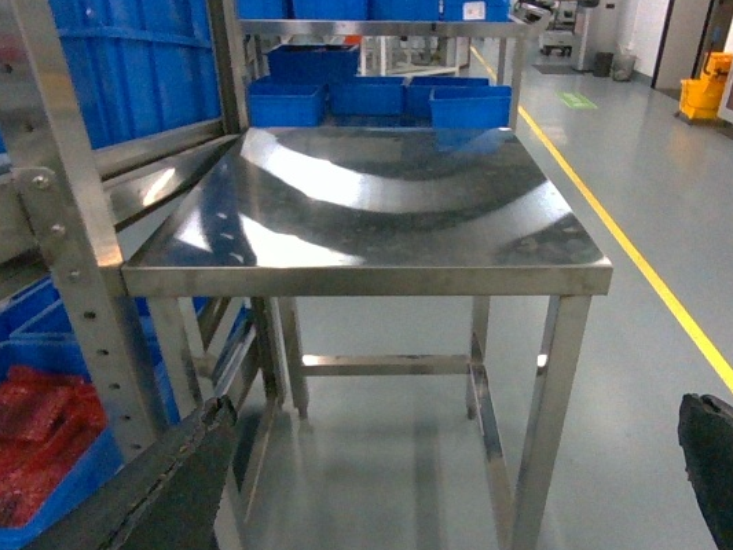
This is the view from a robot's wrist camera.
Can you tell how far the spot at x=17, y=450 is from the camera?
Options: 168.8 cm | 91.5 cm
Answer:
91.5 cm
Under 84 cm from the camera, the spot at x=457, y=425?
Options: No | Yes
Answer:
No
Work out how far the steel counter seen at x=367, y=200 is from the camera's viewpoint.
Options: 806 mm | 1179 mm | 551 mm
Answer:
806 mm
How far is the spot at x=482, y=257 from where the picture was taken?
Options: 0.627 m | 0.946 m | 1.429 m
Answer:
0.627 m
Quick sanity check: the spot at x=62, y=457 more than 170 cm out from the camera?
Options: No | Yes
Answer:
No
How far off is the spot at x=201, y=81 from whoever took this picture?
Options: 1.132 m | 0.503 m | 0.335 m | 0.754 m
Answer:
1.132 m
